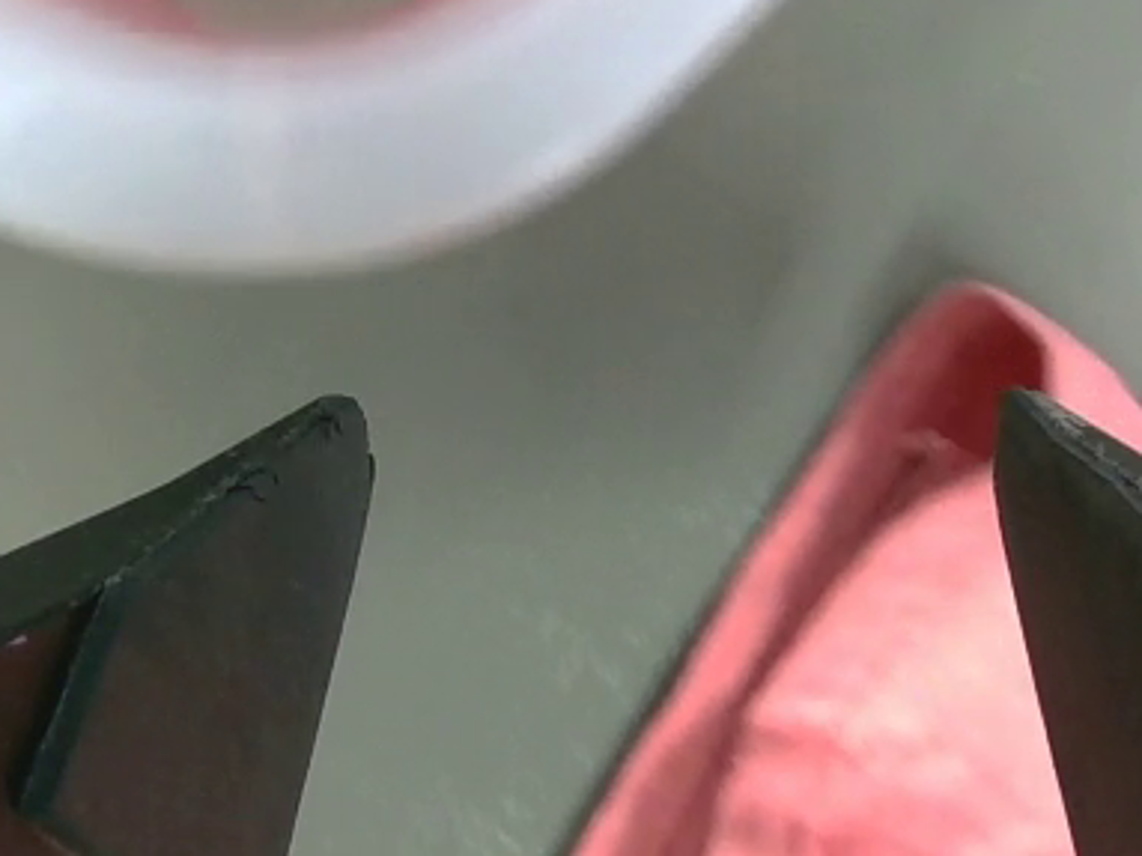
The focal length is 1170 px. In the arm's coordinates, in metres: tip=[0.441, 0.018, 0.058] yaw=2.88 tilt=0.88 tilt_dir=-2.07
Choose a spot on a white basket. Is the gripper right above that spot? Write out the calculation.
White basket: pixel (138, 129)
Where the gripper would land: (611, 388)
Gap right in the picture ≈ -0.052 m
Gap up in the picture ≈ 0.029 m
Picture right, in the arm's axes = (cos(yaw), sin(yaw)) = (cos(2.88), sin(2.88)) = (-0.966, 0.259)
Picture up, in the arm's axes = (-sin(yaw), cos(yaw)) = (-0.259, -0.966)
Move = gap right × picture right + gap up × picture up = -0.052 × (-0.966, 0.259) + 0.029 × (-0.259, -0.966) = (0.043, -0.041) m
Goal = tip + move = (0.441, 0.018) + (0.043, -0.041) = (0.484, -0.023) m
Length of the move = √(0.043² + (-0.041)²) = 0.059 m
Lined up (within 0.02 m)? 0.059 ≥ 0.02, so no
